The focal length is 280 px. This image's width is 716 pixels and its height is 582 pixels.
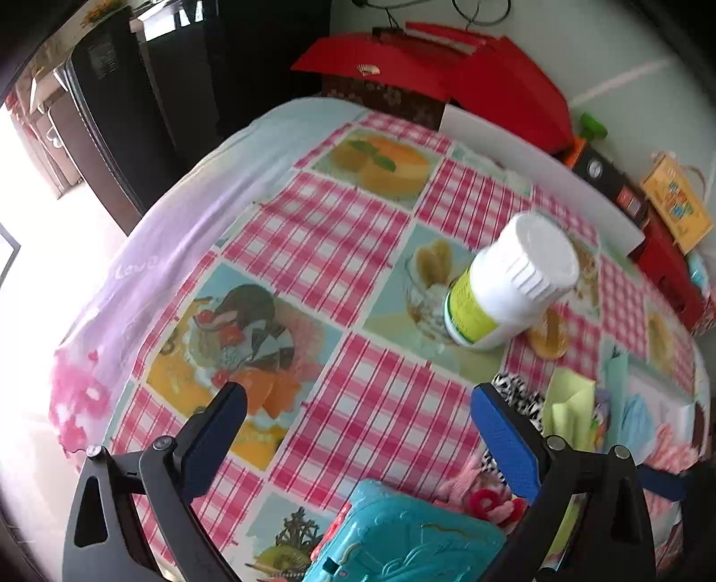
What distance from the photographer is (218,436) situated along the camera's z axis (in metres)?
0.079

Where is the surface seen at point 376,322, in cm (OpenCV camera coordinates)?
(1.4, 1.0, 20.0)

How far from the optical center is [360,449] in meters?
0.164

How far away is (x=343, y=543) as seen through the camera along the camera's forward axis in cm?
7.7

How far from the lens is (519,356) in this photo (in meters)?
0.197

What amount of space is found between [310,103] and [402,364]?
0.382 m

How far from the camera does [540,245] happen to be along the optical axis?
0.381 feet

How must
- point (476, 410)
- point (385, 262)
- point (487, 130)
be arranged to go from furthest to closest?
point (487, 130), point (385, 262), point (476, 410)

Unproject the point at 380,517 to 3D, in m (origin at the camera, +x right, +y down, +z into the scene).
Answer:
(0.009, 0.079, 0.081)

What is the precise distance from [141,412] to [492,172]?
43.8 centimetres

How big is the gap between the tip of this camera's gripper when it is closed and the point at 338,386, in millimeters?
53

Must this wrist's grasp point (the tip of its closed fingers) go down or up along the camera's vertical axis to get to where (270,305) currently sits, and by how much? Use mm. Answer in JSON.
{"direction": "up", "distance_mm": 36}

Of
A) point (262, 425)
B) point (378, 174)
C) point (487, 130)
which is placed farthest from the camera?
point (487, 130)

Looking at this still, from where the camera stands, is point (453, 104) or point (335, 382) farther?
point (453, 104)

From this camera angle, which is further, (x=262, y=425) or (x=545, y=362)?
(x=545, y=362)

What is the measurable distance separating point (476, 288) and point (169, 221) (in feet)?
0.901

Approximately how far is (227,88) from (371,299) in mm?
573

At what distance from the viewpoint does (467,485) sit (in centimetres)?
14.0

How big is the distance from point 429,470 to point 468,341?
0.094 metres

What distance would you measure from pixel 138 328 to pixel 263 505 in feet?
0.550

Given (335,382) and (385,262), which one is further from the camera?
(385,262)

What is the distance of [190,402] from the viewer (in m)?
0.159

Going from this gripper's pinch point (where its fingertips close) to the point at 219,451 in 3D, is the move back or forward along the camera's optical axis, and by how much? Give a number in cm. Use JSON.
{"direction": "back", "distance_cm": 5.3}

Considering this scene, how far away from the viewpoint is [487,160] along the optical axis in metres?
0.293

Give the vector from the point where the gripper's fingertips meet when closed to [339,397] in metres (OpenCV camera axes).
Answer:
(-0.011, 0.025, 0.046)

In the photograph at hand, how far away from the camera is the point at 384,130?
0.297 metres

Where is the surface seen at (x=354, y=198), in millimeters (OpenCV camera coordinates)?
(-2, -102, 243)
